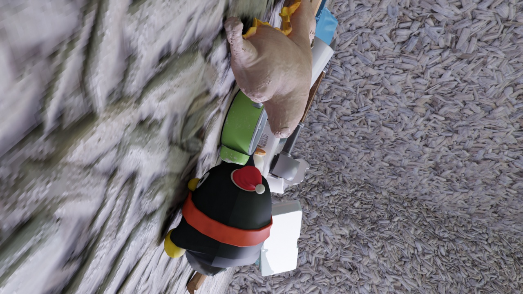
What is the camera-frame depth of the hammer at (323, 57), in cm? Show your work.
Opposite edges: (319, 38), (284, 181)
Real size across the line of sight ≈ 30.7 cm
Apparent size = sqrt((319 - 284)^2 + (181 - 38)^2) = 147 px
Focal length ≈ 370 px
Depth = focal length * real size / apparent size = 370 * 30.7 / 147 = 77.3 cm
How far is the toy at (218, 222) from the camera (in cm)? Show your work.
Opposite edges: (165, 237), (269, 236)
Real size across the line of sight ≈ 10.8 cm
Apparent size = sqrt((269 - 165)^2 + (237 - 236)^2) = 104 px
Depth = focal length * real size / apparent size = 370 * 10.8 / 104 = 38.4 cm
